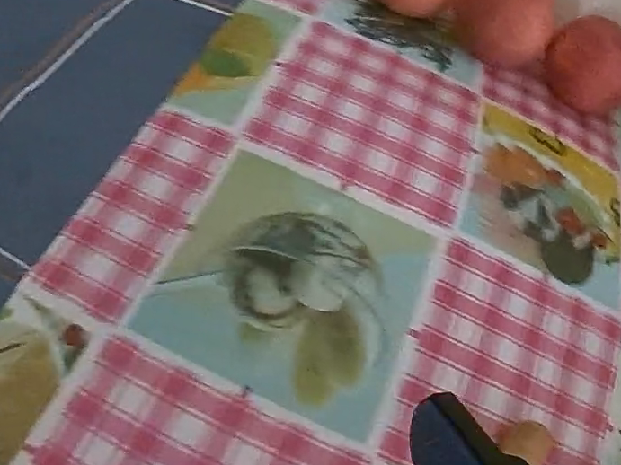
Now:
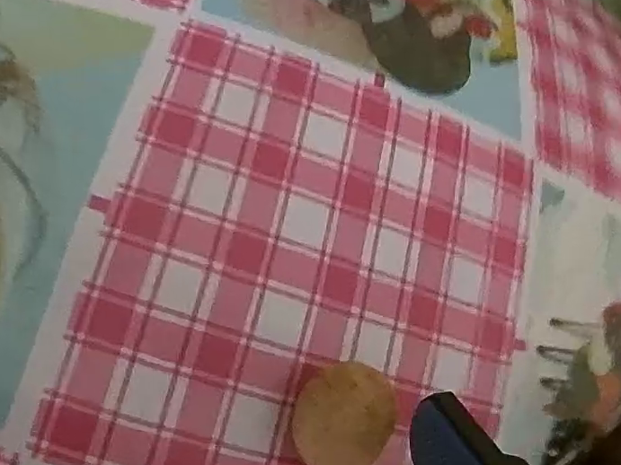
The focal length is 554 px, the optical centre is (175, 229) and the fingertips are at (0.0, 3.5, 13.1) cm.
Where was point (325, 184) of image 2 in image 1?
[517, 332]
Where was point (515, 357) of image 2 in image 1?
[606, 434]
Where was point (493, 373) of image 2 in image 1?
[595, 442]
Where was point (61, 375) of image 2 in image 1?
[395, 419]
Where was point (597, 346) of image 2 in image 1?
out of view
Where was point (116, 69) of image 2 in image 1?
[418, 260]
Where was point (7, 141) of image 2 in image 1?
[366, 294]
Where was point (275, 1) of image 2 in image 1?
[495, 226]
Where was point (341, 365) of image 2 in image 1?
[520, 427]
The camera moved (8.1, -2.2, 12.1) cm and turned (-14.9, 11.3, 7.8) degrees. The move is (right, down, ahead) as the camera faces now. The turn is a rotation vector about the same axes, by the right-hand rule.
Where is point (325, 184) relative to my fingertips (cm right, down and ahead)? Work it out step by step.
Same point in image 1: (517, 332)
Lens distortion: too large to triangulate
Depth by eye ~ 14.5 cm
Right of the camera = (x - centre x) * depth / focal length = (325 - 175) * 14.5 / 554 = 3.9 cm
Down from the camera = (y - centre y) * depth / focal length = (184 - 229) * 14.5 / 554 = -1.2 cm
Offset = (right, down, depth) - fingertips = (3.9, -1.2, 14.5) - (0.0, 3.5, 13.1) = (3.9, -4.7, 1.4) cm
Between the fingers? no
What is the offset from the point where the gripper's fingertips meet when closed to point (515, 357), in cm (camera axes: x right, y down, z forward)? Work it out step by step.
Same point in image 1: (606, 434)
Lens distortion: too large to triangulate
Depth by eye ~ 13.9 cm
Right of the camera ~ 10.1 cm
Down from the camera ~ 3.8 cm
Offset = (right, down, depth) - fingertips = (10.1, 3.8, 13.9) - (0.0, 3.5, 13.1) = (10.1, 0.3, 0.8) cm
Between the fingers? no
